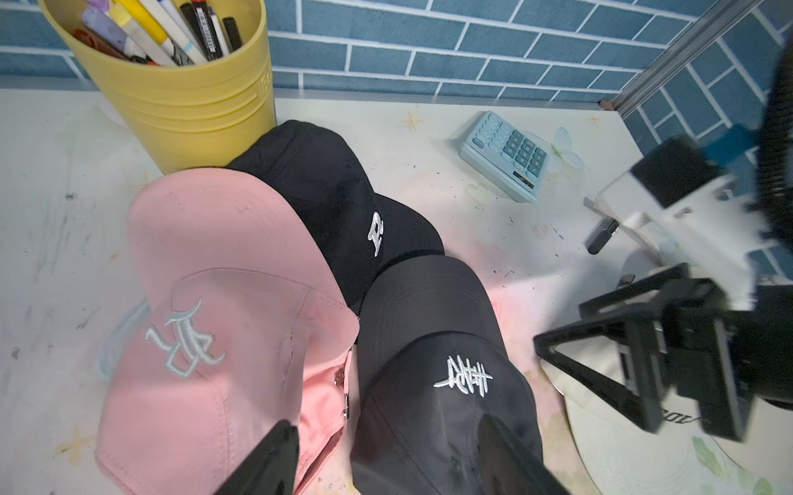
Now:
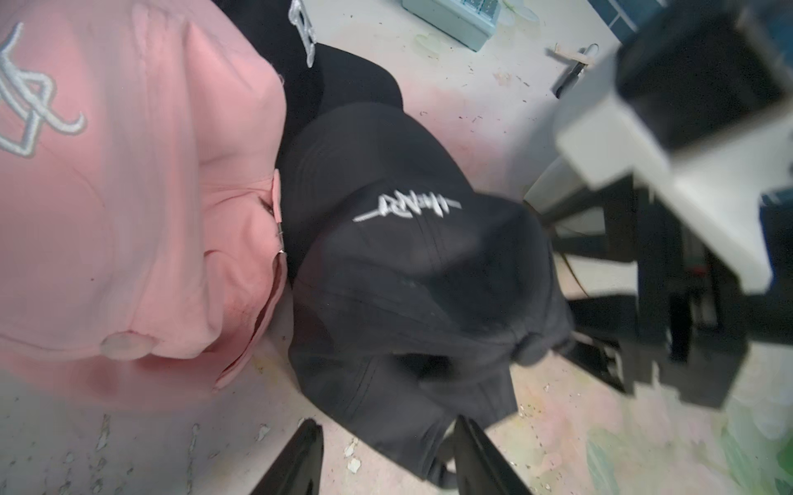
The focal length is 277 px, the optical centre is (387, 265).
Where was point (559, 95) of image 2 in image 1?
[590, 252]
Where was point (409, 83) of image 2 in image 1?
[454, 235]
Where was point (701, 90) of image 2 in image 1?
moved
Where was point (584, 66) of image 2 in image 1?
[619, 225]
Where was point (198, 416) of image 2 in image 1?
out of view
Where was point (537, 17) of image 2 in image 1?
[583, 164]
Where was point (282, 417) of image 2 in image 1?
out of view
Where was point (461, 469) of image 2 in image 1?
on the gripper
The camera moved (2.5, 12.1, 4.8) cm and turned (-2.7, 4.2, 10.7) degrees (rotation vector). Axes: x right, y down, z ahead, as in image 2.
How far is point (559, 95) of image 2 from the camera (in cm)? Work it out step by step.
Same point in image 1: (590, 252)
Lens distortion: small, but non-square pixels can throw off triangulation
Depth by eye ≈ 37.0 cm
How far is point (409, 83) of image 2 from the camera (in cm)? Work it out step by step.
Same point in image 1: (454, 235)
Lens distortion: small, but non-square pixels can throw off triangulation
Depth by eye ≈ 30.0 cm
